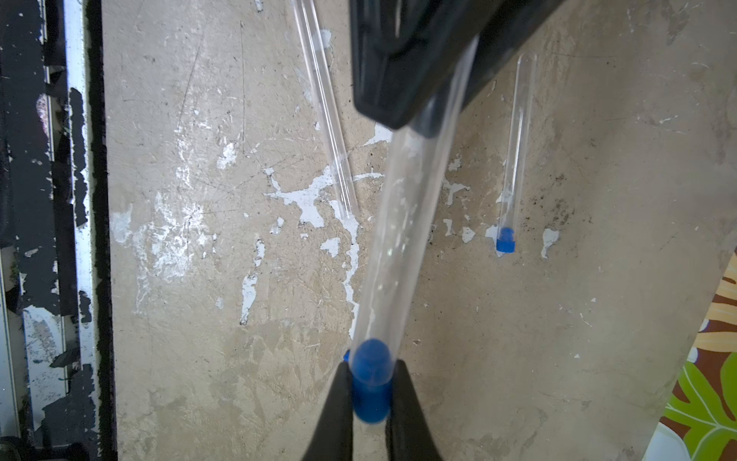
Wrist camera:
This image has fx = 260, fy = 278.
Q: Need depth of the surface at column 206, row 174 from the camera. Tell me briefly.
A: Approximately 0.184 m.
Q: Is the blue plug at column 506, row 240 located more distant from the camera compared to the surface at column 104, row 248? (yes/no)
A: Yes.
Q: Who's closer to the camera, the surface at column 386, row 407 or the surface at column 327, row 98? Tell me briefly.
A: The surface at column 386, row 407 is the nearer one.
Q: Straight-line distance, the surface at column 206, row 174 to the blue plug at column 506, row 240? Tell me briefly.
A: I'd say 0.256 m.
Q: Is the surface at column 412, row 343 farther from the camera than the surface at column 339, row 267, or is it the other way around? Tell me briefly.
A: The surface at column 412, row 343, by depth.
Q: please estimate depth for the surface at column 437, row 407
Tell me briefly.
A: 0.286 m from the camera.
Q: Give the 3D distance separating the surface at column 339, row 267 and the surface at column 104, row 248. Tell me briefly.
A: Estimated: 0.169 m.
